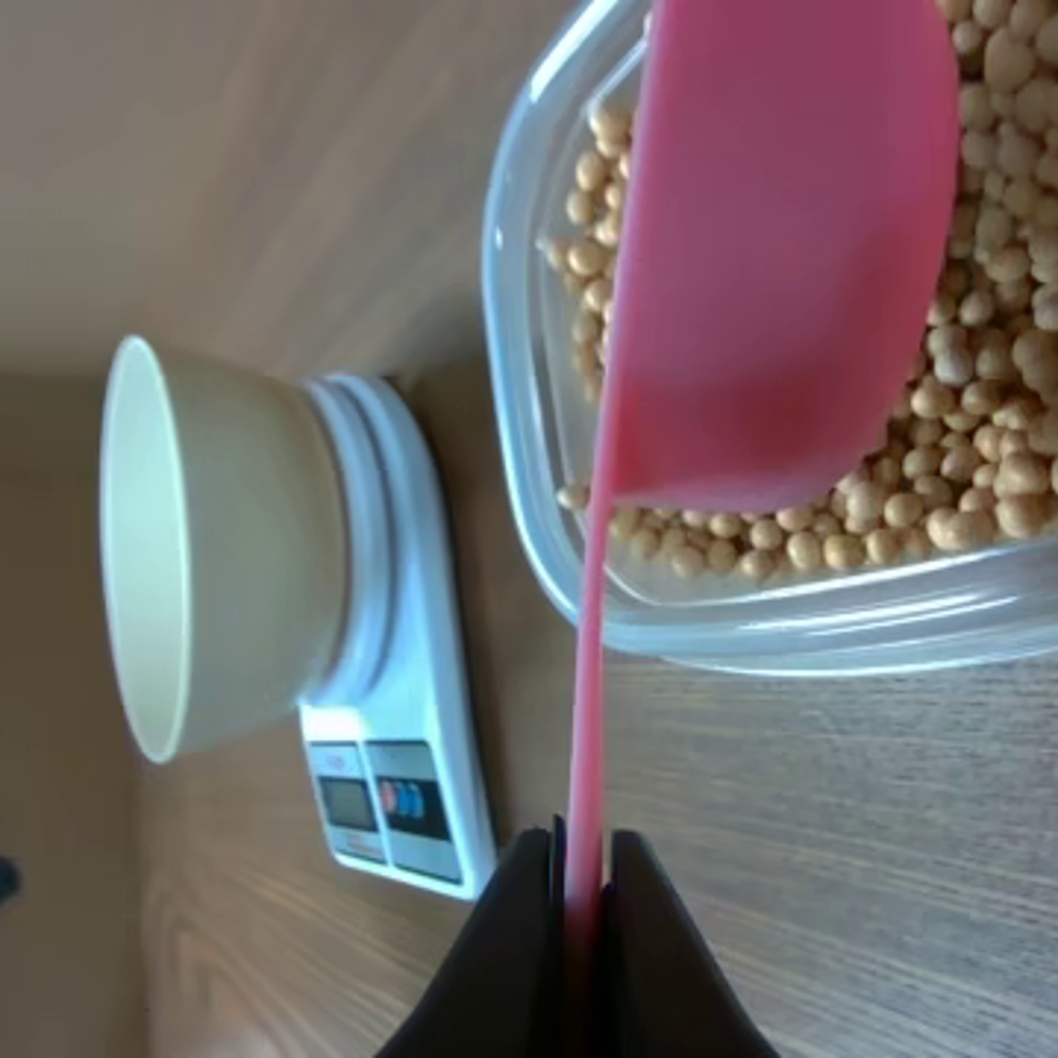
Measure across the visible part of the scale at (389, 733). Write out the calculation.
True size: about 20.9 cm
Edge pixels: (336, 376), (411, 882)
Apparent size = sqrt((411 - 336)^2 + (882 - 376)^2) = 512 px
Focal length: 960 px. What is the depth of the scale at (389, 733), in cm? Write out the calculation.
Distance = focal length * true size / apparent size = 960 * 20.9 / 512 = 39.2 cm
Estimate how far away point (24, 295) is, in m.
0.88
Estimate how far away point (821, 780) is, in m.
0.23
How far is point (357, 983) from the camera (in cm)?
48.8
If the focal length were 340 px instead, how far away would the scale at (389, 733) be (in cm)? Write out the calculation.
Distance = focal length * true size / apparent size = 340 * 20.9 / 512 = 13.9 cm
